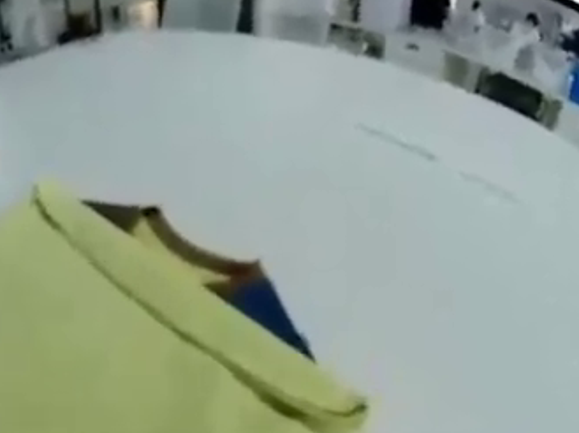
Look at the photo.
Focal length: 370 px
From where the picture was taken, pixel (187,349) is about 208 mm away.
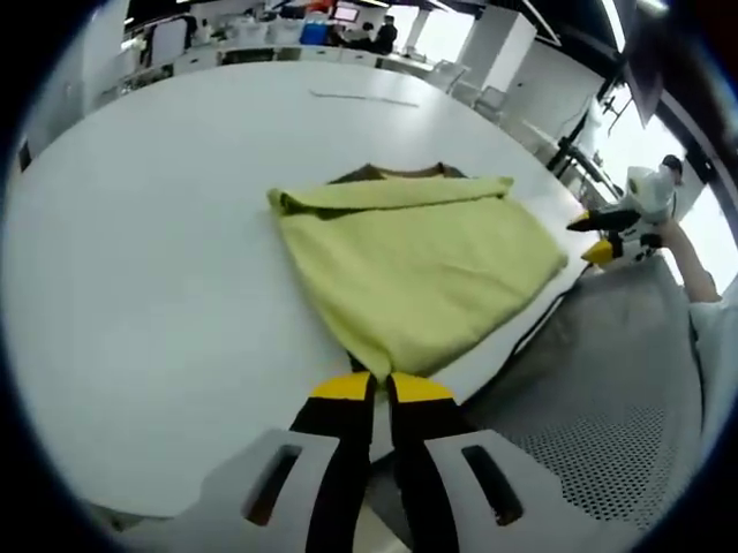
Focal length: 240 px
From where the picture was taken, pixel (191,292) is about 135 mm away.
